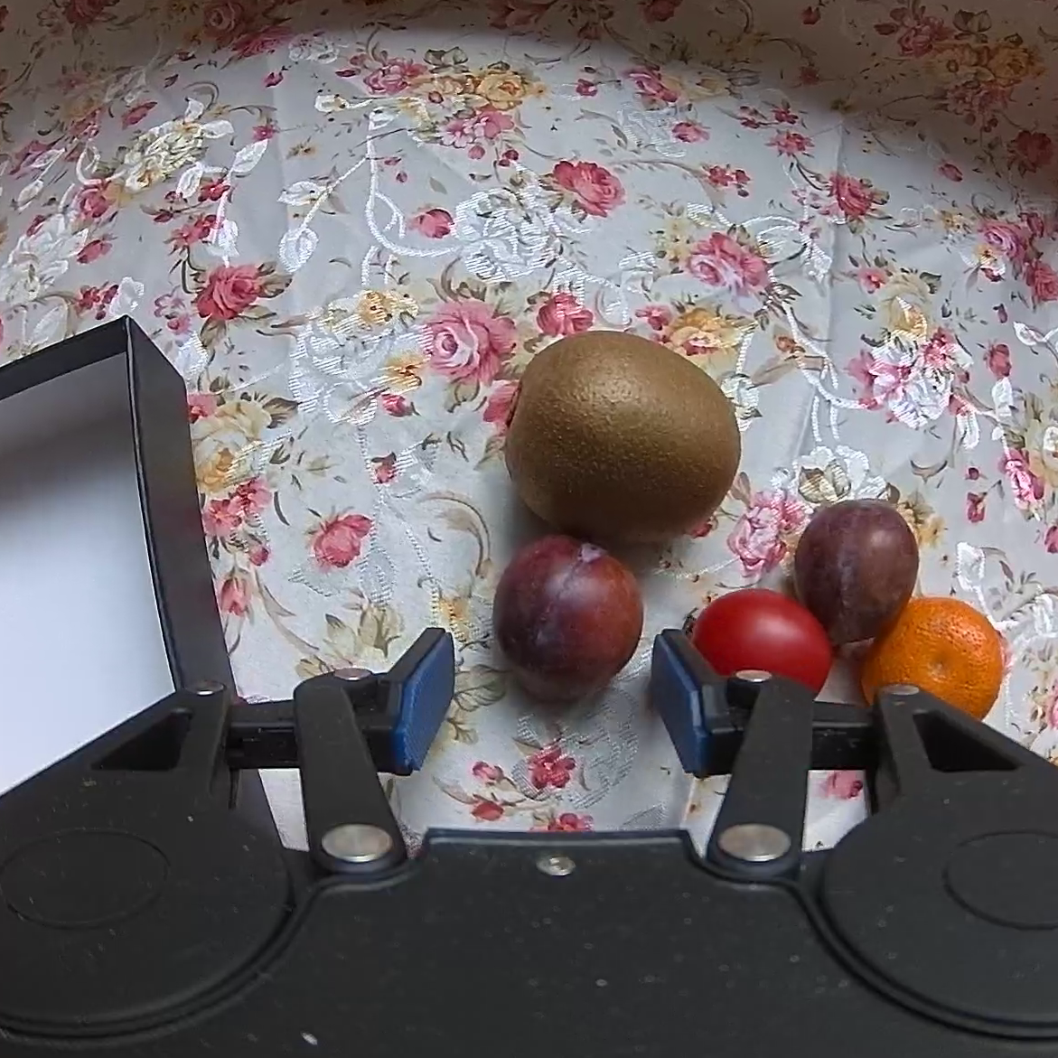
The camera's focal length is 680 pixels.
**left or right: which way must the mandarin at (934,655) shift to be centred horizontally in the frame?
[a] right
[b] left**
b

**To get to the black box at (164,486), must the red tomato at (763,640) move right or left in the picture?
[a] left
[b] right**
a

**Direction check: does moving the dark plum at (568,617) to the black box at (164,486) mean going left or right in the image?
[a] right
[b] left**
b

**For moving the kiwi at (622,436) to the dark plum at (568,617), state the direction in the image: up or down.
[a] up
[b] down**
b

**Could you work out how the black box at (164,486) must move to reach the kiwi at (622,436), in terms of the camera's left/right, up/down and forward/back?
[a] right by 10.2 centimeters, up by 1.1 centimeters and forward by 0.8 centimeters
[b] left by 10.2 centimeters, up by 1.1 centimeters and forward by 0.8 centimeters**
a

